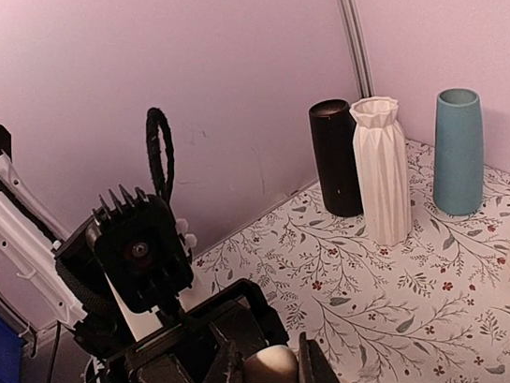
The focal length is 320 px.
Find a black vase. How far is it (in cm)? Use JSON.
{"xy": [337, 156], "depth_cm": 53.7}
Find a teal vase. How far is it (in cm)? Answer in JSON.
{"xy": [459, 151], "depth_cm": 43.7}
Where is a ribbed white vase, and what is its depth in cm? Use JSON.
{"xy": [381, 169], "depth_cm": 42.9}
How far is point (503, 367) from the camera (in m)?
0.279
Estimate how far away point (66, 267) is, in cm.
19.3
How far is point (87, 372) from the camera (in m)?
0.452
